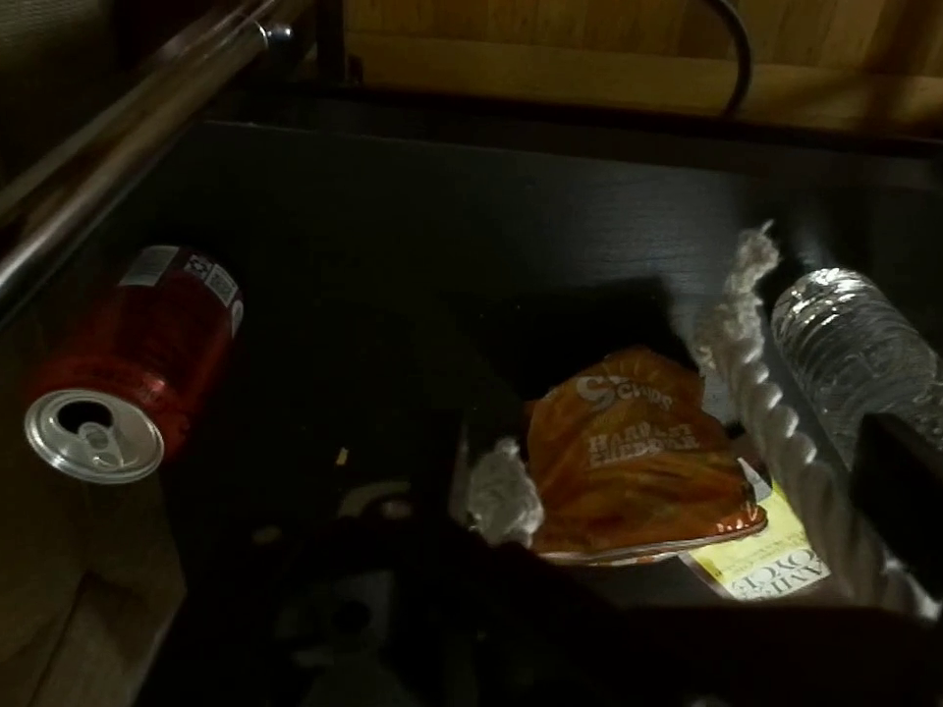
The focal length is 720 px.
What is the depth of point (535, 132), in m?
0.391
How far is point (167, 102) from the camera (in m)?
0.285
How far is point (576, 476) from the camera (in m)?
0.384
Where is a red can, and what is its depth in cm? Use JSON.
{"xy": [155, 353], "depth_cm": 31.2}
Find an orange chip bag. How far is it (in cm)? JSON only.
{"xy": [636, 462], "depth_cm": 37.8}
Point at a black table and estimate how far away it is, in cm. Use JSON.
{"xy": [401, 255], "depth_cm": 39.7}
